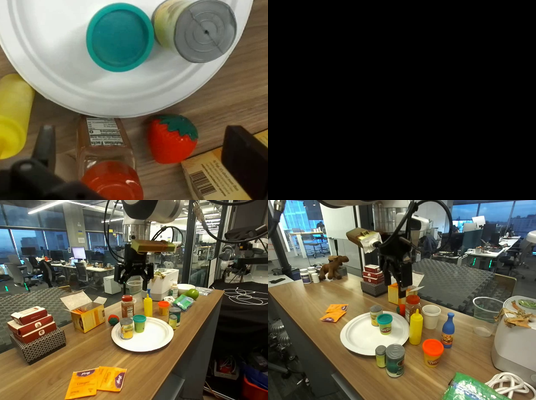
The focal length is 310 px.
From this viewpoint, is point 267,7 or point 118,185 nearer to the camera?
point 118,185

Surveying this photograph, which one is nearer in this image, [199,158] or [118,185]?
[118,185]

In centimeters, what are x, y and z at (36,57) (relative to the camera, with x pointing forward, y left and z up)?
(26.1, 8.4, 3.7)

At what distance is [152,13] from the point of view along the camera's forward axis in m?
0.28

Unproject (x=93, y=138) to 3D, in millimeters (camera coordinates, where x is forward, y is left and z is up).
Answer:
(254, 33, -31)

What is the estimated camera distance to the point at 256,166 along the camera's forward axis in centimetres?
14.1

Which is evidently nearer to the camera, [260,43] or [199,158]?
[260,43]

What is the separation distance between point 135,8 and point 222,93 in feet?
0.48

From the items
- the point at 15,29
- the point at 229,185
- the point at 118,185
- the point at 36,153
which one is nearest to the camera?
the point at 36,153

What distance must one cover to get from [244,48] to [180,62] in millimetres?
65

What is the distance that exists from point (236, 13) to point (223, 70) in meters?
0.06

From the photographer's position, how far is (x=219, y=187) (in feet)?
0.99

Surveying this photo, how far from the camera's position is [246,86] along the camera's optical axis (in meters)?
0.33

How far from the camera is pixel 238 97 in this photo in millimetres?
336

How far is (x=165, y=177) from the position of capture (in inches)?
13.94

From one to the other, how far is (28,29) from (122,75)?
9.6 centimetres

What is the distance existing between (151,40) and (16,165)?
0.502 feet

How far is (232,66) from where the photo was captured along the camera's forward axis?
321 millimetres

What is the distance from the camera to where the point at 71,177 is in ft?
1.02

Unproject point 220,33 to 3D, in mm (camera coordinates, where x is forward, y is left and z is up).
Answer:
(234, -60, 47)

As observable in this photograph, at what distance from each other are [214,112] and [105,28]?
16.2 cm

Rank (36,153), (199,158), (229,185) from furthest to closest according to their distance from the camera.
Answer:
(199,158), (229,185), (36,153)

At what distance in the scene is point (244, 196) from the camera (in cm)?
28.6
